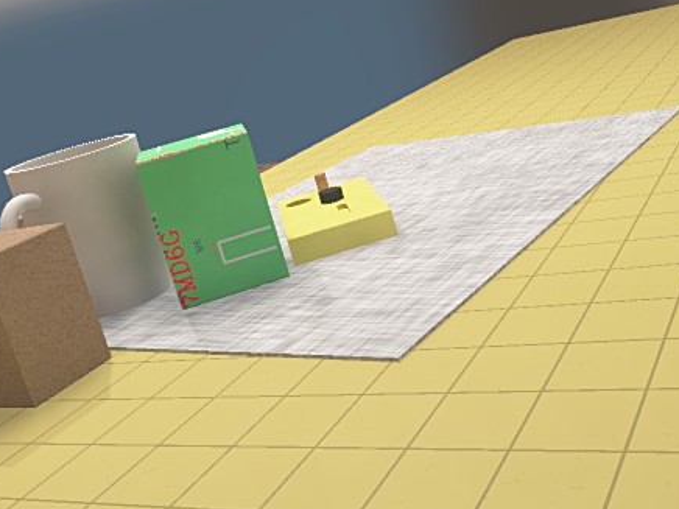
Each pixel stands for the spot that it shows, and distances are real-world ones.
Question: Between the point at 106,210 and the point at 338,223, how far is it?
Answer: 14.4 cm

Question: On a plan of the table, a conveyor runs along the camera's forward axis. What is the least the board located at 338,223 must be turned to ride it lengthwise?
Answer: 3 degrees

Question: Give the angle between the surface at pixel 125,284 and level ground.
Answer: 84 degrees

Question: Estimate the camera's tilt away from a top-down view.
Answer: 74 degrees

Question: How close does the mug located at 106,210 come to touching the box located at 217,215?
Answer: 0.5 cm

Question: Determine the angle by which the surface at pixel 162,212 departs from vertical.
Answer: 0 degrees

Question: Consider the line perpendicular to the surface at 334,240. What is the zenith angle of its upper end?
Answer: 90 degrees

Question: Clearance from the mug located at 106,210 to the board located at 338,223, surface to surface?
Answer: 8.0 cm

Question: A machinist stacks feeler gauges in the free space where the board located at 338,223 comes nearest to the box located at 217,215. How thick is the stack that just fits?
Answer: 0.5 cm

